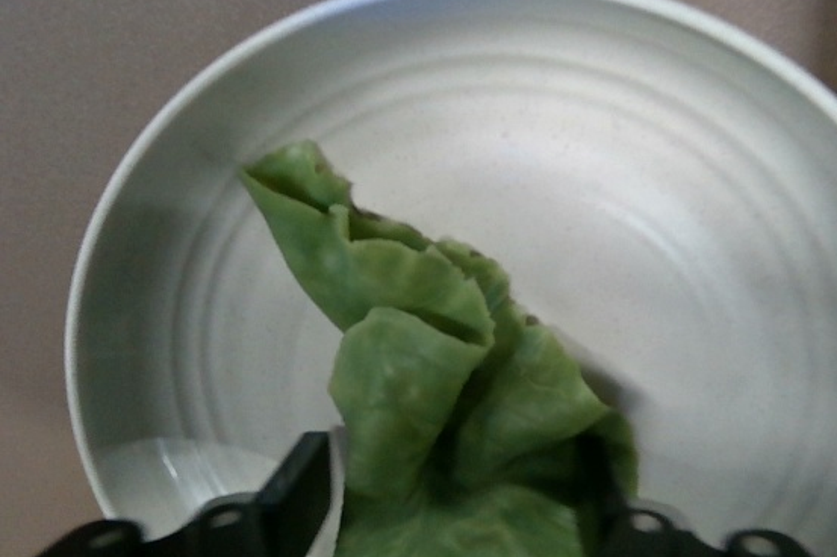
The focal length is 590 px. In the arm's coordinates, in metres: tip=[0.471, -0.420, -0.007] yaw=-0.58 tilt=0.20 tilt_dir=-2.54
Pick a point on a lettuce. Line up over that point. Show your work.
Lettuce: at (441, 445)
Spot straight below the gripper: (452, 478)
Offset right in the picture ≈ 0.001 m
Offset up in the picture ≈ 0.027 m
Picture right, in the arm's axes = (cos(yaw), sin(yaw)) = (cos(-0.58), sin(-0.58)) = (0.836, -0.548)
Picture up, in the arm's axes = (-sin(yaw), cos(yaw)) = (0.548, 0.836)
Move = offset right · picture right + offset up · picture up = 0.001 · (0.836, -0.548) + 0.027 · (0.548, 0.836) = (0.016, 0.022) m
New position = tip + move = (0.471, -0.420) + (0.016, 0.022) = (0.487, -0.398) m
Length of the move = √(0.016² + 0.022²) = 0.027 m
Lined up before moving (within 0.02 m)? 0.027 ≥ 0.02, so no
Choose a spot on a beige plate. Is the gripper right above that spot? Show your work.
Beige plate: at (727, 233)
Spot straight below the gripper: (452, 478)
Offset right in the picture ≈ 0.065 m
Offset up in the picture ≈ 0.075 m
Picture right, in the arm's axes = (cos(yaw), sin(yaw)) = (cos(-0.58), sin(-0.58)) = (0.836, -0.548)
Picture up, in the arm's axes = (-sin(yaw), cos(yaw)) = (0.548, 0.836)
Move = offset right · picture right + offset up · picture up = 0.065 · (0.836, -0.548) + 0.075 · (0.548, 0.836) = (0.095, 0.027) m
New position = tip + move = (0.471, -0.420) + (0.095, 0.027) = (0.566, -0.393) m
Length of the move = √(0.095² + 0.027²) = 0.099 m
Lined up (within 0.02 m)? 0.099 ≥ 0.02, so no
